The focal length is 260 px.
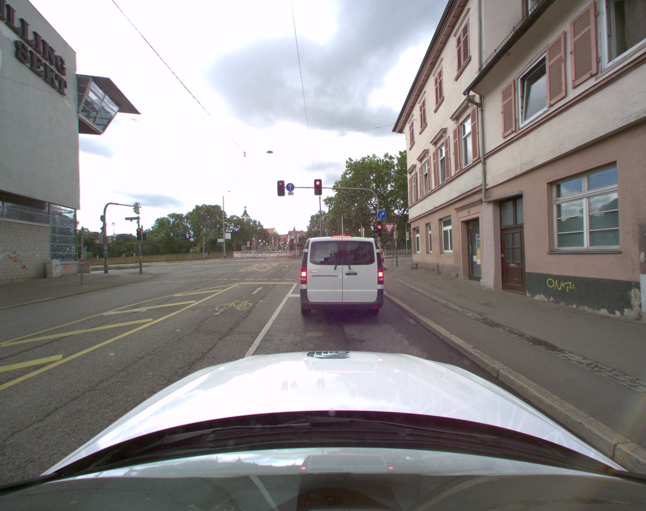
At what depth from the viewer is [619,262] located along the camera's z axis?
204 inches

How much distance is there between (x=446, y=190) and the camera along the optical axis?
41.5ft

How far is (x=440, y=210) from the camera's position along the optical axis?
13508 millimetres

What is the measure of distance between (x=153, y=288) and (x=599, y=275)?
14.4 m

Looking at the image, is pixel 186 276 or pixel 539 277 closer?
pixel 539 277

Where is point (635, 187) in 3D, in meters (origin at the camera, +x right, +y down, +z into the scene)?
(5.87, -1.25, 4.84)

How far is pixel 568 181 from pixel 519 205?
1678 millimetres

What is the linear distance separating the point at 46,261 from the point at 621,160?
2614 centimetres

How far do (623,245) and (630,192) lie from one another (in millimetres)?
1002

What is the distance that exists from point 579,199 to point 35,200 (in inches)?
955

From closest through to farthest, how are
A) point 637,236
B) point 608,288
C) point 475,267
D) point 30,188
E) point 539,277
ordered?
1. point 637,236
2. point 608,288
3. point 539,277
4. point 475,267
5. point 30,188

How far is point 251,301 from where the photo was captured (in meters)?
7.94

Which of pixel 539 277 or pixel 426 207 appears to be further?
pixel 426 207

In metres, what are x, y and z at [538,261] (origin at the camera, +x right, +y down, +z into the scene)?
(5.94, 0.17, 7.15)

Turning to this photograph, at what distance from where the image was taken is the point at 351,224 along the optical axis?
1970 inches

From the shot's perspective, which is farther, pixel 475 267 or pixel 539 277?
pixel 475 267

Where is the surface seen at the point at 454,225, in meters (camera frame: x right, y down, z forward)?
(6.06, -1.39, 11.95)

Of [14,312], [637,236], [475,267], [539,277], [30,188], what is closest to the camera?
[637,236]

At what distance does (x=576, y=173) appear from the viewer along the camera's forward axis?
19.7 feet

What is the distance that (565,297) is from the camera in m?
6.35

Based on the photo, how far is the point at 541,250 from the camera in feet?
23.1

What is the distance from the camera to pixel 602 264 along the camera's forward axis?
18.0 feet

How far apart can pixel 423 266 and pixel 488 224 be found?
25.1 ft
